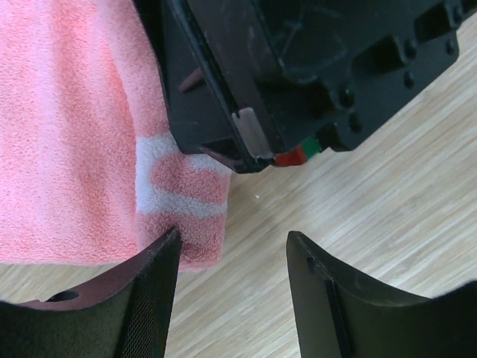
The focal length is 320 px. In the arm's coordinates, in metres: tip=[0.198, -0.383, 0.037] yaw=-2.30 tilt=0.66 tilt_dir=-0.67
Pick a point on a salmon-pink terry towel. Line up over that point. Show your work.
Salmon-pink terry towel: pixel (86, 177)
Where the gripper would land: (238, 223)
Gap right in the picture ≈ -0.071 m
Gap up in the picture ≈ 0.027 m
Picture right, in the arm's axes = (cos(yaw), sin(yaw)) = (cos(-2.30), sin(-2.30)) = (-0.666, -0.746)
Picture up, in the arm's axes = (-sin(yaw), cos(yaw)) = (0.746, -0.666)
Move = gap right × picture right + gap up × picture up = -0.071 × (-0.666, -0.746) + 0.027 × (0.746, -0.666) = (0.067, 0.035) m
Target = tip + move = (0.198, -0.383) + (0.067, 0.035) = (0.265, -0.348) m
Distance to move = √(0.067² + 0.035²) = 0.076 m
Lined up to begin with (within 0.02 m)? 0.076 ≥ 0.02, so no
